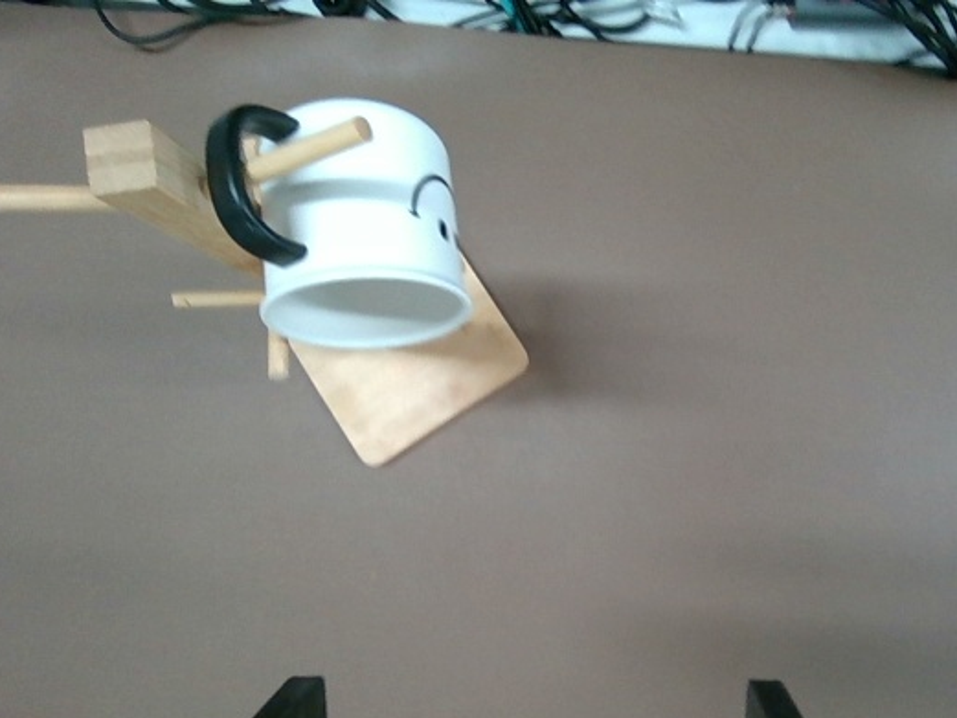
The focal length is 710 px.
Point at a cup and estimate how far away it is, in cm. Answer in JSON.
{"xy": [351, 234], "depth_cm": 29.3}
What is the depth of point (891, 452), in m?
0.567
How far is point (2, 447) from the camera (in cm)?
60.5
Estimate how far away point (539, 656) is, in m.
0.575
